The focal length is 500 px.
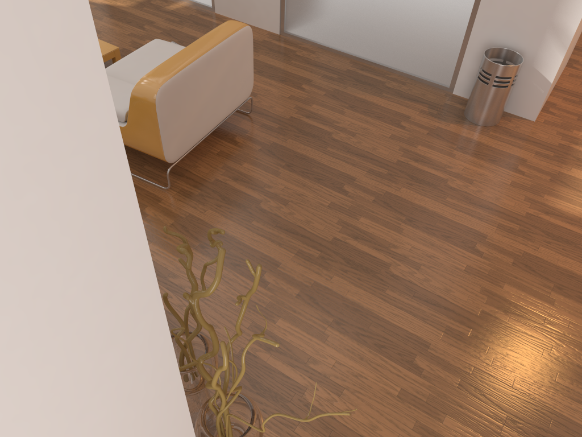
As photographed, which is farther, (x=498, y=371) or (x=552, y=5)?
(x=552, y=5)

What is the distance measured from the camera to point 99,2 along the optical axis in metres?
4.61

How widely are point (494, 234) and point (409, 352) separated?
0.93m

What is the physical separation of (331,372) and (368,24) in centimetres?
272

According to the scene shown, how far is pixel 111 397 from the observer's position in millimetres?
757

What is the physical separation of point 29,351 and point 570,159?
134 inches

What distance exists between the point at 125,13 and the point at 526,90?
3372mm

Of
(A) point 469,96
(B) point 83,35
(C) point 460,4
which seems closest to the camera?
(B) point 83,35

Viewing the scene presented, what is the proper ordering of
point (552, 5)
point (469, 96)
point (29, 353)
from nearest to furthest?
1. point (29, 353)
2. point (552, 5)
3. point (469, 96)

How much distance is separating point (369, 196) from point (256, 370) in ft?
4.10

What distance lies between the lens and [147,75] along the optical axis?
2.48m

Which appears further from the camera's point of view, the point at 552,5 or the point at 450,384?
the point at 552,5

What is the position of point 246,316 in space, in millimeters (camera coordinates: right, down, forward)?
(-201, 445, 2301)

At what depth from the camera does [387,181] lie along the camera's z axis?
2997mm

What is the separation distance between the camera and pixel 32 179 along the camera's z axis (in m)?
0.47

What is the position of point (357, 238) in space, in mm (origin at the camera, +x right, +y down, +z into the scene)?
(353, 107, 2664)

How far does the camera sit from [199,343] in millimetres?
1700

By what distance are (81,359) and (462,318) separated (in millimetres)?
2010

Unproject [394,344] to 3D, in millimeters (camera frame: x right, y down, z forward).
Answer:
(456, 556, 2227)

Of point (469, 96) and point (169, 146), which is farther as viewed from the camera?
point (469, 96)

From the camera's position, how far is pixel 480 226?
9.07 feet

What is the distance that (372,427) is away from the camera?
77.4 inches

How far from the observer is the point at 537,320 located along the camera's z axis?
2.34 metres
